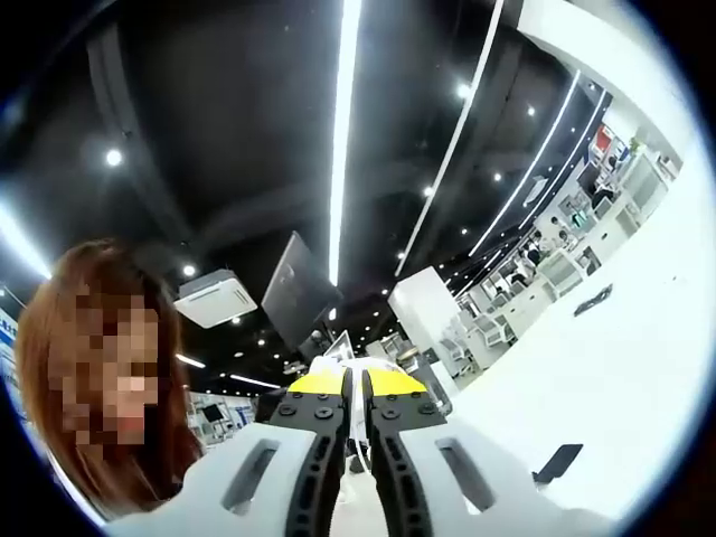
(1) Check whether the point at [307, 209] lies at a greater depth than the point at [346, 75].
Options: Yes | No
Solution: Yes
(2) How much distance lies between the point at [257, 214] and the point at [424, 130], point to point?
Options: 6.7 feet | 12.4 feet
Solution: 6.7 feet
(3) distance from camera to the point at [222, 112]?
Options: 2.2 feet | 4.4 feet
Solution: 4.4 feet
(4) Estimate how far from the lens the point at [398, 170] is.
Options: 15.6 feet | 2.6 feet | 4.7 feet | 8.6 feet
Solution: 8.6 feet
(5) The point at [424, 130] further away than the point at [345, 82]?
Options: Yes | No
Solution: Yes
